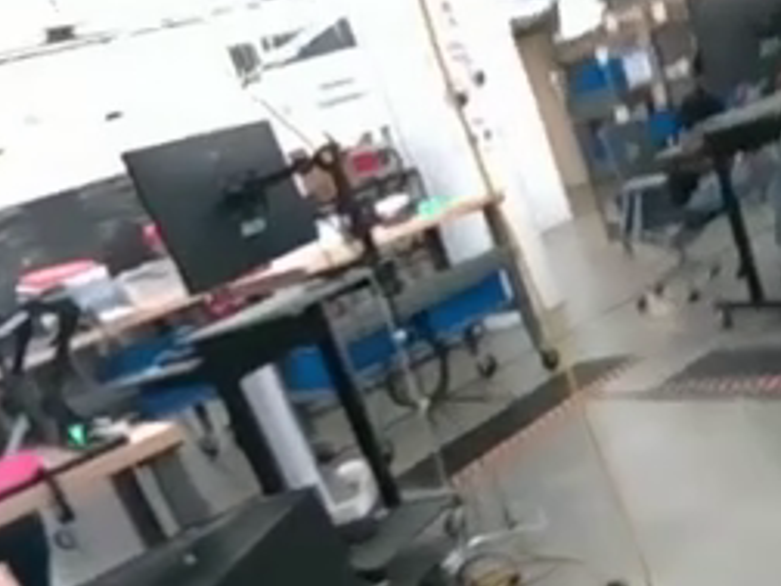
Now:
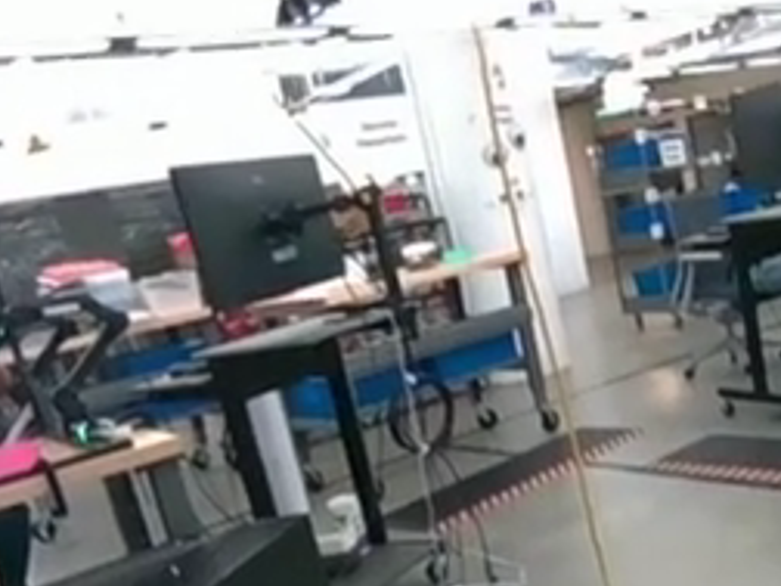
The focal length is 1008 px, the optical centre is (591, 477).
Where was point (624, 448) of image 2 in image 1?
[628, 375]
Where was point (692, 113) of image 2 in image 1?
[652, 24]
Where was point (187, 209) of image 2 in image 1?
[145, 194]
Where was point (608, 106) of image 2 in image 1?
[566, 30]
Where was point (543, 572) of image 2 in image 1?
[562, 510]
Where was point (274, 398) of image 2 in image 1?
[267, 374]
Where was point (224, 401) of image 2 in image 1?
[218, 384]
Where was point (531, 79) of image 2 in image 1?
[484, 12]
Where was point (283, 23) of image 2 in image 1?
out of view
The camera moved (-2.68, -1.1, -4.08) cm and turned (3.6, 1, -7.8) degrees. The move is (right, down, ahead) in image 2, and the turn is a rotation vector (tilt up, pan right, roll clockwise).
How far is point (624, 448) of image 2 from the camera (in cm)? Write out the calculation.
Same point in image 1: (628, 375)
Lens distortion: small
With the camera's turn undone = (628, 375) rotated by (-3.6, -1, 7.8) degrees = (619, 443)
Parallax in x = 619 - 624 = -5 px, too small to triangulate
Depth by eye ~ 466.2 cm
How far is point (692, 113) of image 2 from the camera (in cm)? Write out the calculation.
Same point in image 1: (652, 24)
Lens distortion: small
With the camera's turn undone = (652, 24) rotated by (-3.6, -1, 7.8) degrees = (688, 109)
Parallax in x = 688 - 692 = -4 px, too small to triangulate
Depth by eye ~ 578.1 cm
